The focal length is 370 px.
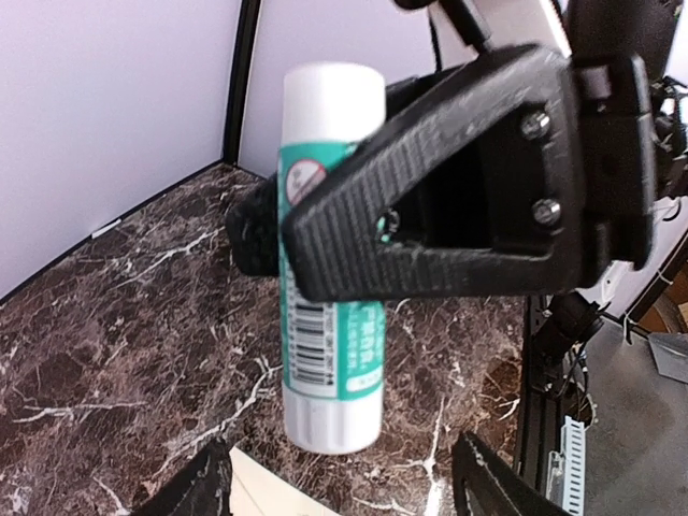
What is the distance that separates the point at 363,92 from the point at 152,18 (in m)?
0.615

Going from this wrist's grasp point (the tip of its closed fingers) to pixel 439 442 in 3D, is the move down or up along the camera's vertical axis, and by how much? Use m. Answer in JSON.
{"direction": "down", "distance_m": 0.164}

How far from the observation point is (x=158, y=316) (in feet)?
1.459

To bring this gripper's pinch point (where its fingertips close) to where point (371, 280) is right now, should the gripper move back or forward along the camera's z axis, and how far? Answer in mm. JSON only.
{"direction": "back", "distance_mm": 31}

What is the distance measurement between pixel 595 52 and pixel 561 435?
528 millimetres

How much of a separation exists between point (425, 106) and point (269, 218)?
4.4cm

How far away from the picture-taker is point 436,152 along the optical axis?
0.204 ft

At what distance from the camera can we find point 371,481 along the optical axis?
34.4 centimetres

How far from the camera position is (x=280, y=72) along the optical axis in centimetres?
71.1

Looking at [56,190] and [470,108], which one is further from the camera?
[56,190]

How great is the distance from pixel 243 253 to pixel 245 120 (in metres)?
0.815

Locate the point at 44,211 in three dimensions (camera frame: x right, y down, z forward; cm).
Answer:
(-44.0, -7.3, 43.6)

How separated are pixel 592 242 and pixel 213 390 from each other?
40.0 centimetres

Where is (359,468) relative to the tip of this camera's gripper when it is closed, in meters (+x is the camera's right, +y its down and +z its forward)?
(0.024, 0.170, 0.261)

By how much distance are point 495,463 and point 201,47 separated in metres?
0.761

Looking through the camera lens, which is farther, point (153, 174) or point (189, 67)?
point (153, 174)

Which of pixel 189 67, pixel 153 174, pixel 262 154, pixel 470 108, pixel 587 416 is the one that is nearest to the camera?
pixel 470 108

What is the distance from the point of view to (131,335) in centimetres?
41.1

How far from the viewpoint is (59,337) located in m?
0.373

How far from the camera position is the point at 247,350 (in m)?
0.441

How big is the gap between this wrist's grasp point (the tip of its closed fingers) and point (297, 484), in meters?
0.295

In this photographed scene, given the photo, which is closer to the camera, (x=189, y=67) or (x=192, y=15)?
(x=192, y=15)

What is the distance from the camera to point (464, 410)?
43.7 centimetres

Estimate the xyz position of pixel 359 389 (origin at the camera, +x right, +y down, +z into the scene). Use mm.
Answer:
(5, 26, 72)

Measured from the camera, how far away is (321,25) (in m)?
0.622

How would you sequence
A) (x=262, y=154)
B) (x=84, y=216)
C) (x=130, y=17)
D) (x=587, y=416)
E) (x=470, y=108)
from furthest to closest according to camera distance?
(x=262, y=154) → (x=84, y=216) → (x=587, y=416) → (x=130, y=17) → (x=470, y=108)

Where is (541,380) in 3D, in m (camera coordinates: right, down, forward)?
(0.316, 0.184, 0.485)
